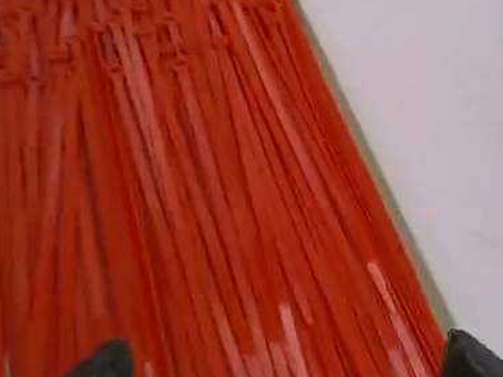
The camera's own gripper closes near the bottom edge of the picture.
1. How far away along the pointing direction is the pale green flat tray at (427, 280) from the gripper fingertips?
14.4 centimetres.
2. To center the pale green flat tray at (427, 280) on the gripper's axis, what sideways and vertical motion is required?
7.1 centimetres to the right, 9.4 centimetres down.
